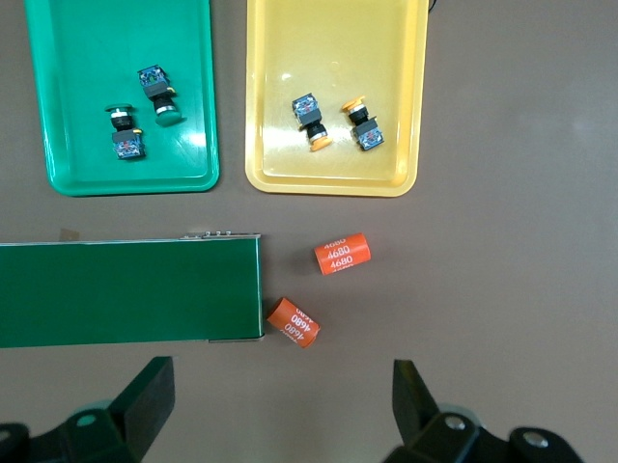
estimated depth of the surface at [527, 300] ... 65.1 cm
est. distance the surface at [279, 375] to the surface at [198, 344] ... 14.8 cm
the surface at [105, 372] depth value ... 62.2 cm
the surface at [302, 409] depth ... 65.5 cm
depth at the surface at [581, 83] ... 60.4 cm
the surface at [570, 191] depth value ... 62.8 cm
